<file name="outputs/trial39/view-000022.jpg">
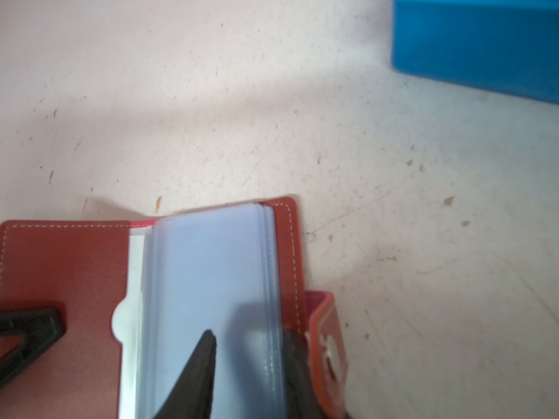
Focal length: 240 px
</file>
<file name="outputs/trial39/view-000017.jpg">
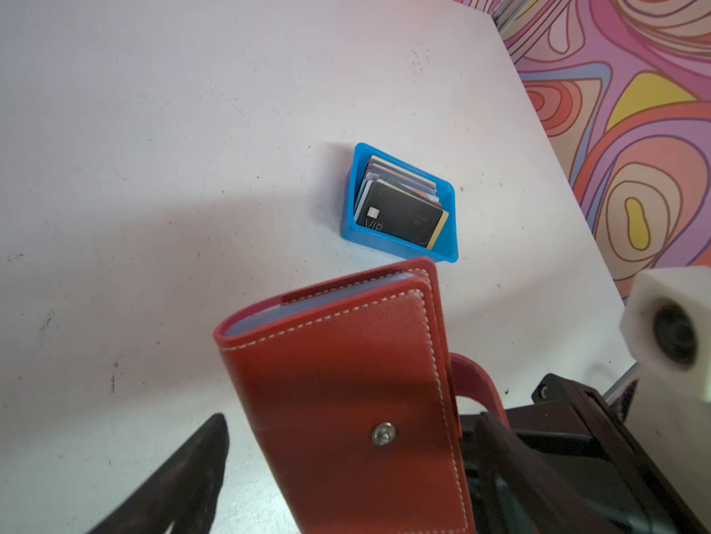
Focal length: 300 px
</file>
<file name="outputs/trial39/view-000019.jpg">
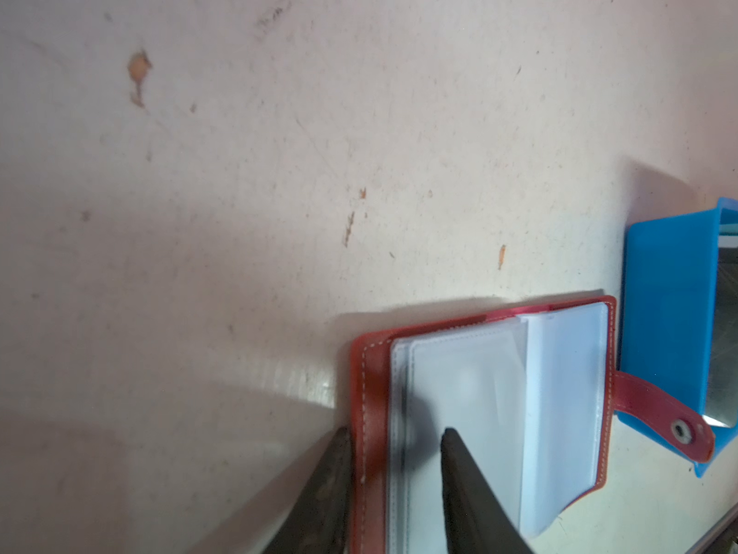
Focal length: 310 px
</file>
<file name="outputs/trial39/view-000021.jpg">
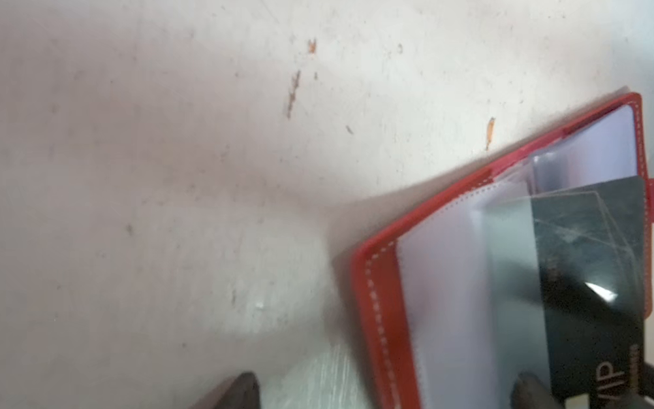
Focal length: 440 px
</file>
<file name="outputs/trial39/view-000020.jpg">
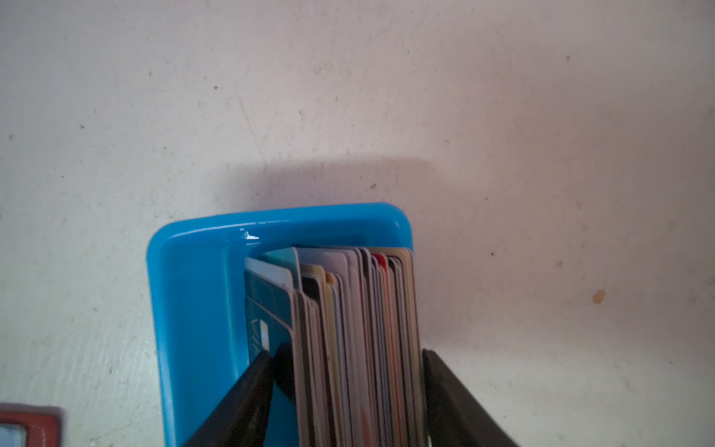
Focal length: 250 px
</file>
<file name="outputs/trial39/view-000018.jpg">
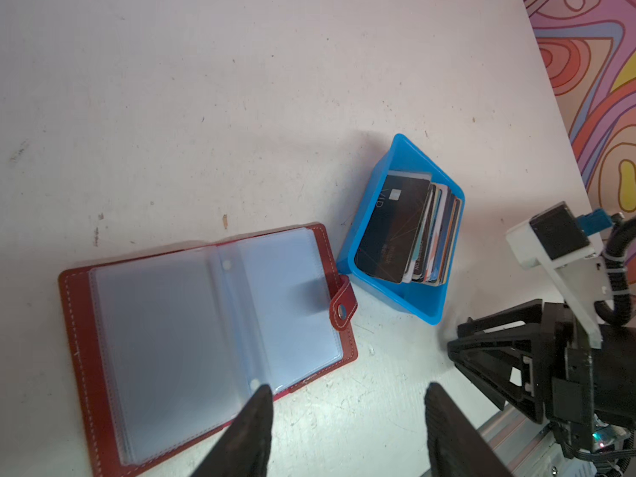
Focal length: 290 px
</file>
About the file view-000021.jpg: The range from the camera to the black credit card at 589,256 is 12.2cm.
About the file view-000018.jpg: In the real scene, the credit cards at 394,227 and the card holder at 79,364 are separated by 20.8cm, point to point.
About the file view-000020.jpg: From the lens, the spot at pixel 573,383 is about 13.2cm away.
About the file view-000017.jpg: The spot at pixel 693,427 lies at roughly 10.5cm from the camera.
